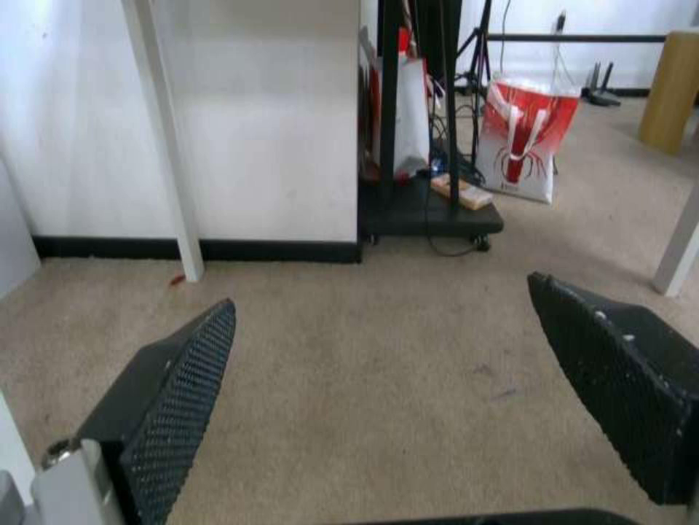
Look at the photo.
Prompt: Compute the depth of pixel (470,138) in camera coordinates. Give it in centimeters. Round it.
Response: 184 centimeters

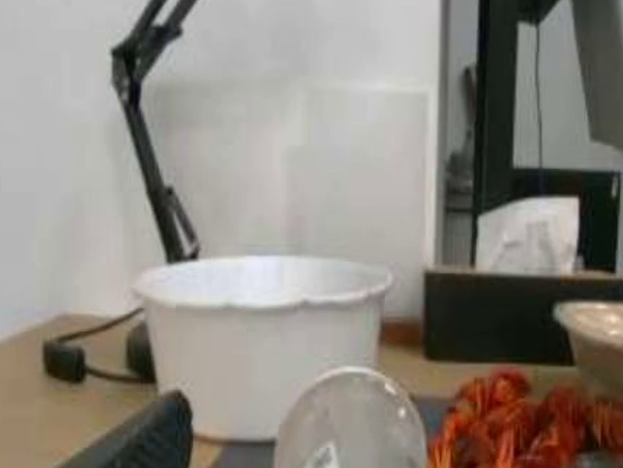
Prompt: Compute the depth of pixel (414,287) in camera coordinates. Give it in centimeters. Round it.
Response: 84 centimeters

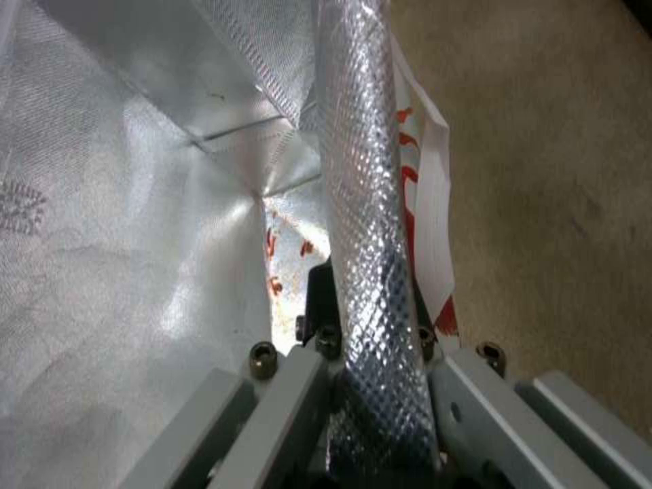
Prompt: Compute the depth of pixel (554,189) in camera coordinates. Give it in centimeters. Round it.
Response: 71 centimeters

